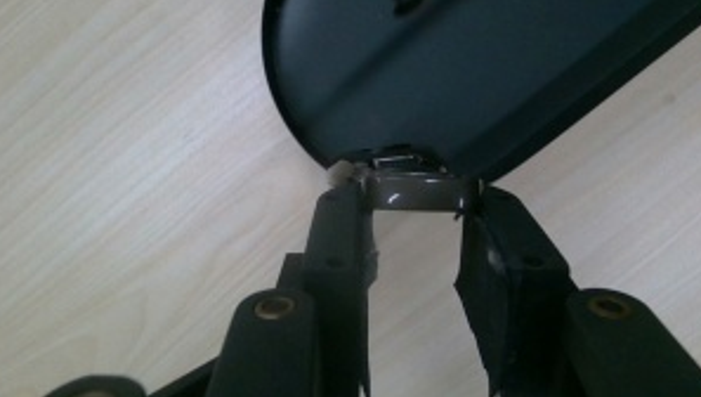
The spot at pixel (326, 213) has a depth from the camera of 9.8 centimetres.
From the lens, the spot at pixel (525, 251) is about 8.2 centimetres away.
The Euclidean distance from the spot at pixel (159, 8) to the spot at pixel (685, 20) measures 27.3 centimetres.
